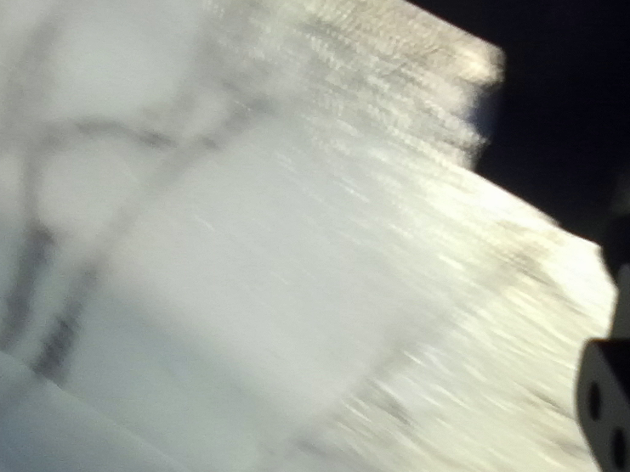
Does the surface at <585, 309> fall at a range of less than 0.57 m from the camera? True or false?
True
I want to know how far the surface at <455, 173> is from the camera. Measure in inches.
Around 11.6 in
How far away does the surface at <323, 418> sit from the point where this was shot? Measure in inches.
Around 14.3 in
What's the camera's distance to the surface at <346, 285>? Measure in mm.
Around 326 mm
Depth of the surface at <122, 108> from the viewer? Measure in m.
Around 0.301 m
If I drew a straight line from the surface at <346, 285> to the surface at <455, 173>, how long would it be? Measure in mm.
Around 58 mm
